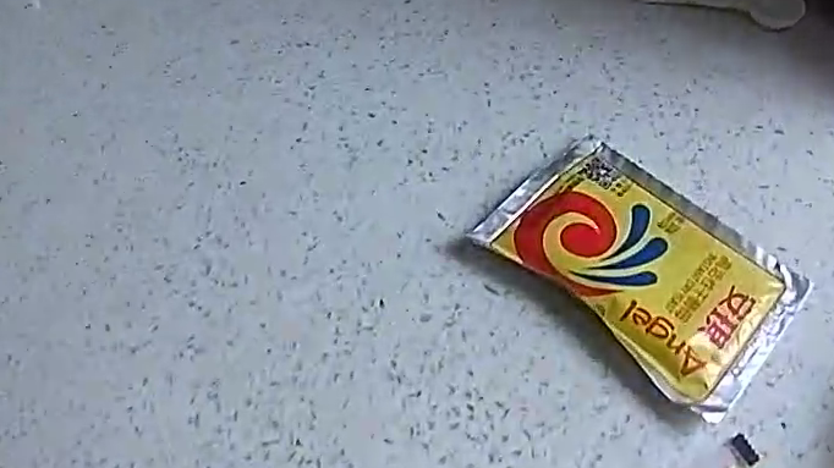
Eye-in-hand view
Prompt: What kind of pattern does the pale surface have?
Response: small dark speckles

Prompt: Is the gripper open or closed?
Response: can't tell, no clear view of it

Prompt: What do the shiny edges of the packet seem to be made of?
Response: silvery foil

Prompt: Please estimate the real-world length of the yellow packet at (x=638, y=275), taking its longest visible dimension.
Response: 0.100 metres

